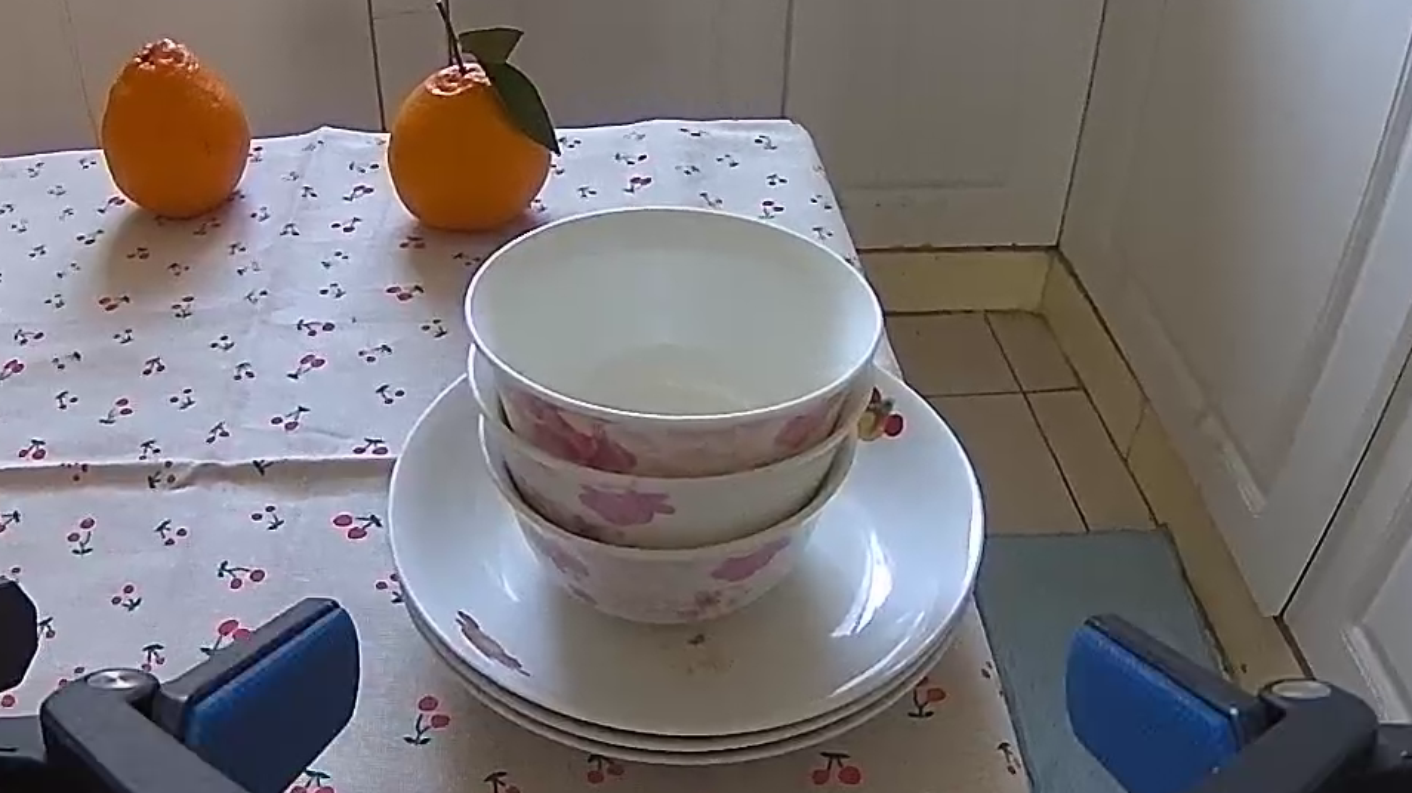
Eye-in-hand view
- Can you estimate how wide the small bowl at x=643, y=339 actually is? In inches, please.
- About 4.5 inches.
- Give me the direct distance from the plate at x=881, y=579 to the small bowl at x=643, y=339. In inches, please.
- About 4.3 inches.
- quick check: the cherry-print cloth or the small bowl at x=643, y=339 closer to cam?
- The small bowl.
- Estimate the distance from the camera to the plate at x=881, y=579. In inches, please.
- About 13.9 inches.
